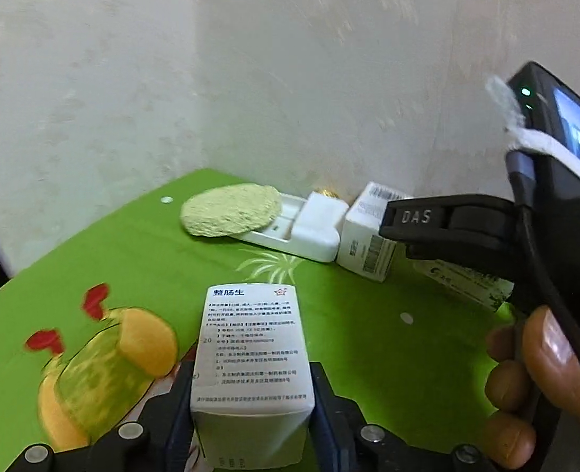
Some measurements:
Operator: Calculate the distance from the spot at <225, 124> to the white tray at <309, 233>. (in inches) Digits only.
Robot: 6.4
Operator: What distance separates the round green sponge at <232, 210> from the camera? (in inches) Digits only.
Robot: 9.9
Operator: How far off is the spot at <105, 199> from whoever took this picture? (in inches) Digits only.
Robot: 10.3
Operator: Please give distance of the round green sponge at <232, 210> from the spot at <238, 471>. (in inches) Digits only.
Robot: 7.3
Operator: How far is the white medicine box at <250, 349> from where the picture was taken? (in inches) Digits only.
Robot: 4.0
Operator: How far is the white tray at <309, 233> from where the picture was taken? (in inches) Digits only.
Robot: 9.1
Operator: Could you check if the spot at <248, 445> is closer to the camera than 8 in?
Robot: yes
